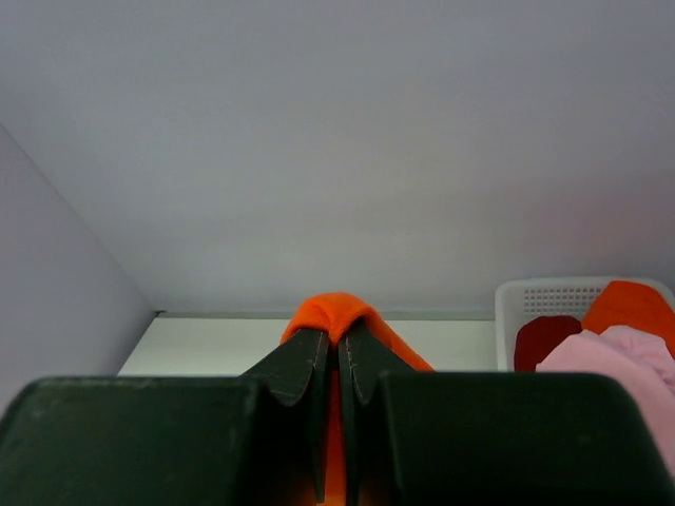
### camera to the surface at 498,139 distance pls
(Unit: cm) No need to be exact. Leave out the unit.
61

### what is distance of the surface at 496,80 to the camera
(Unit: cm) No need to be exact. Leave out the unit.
56

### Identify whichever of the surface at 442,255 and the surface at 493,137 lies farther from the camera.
surface at 442,255

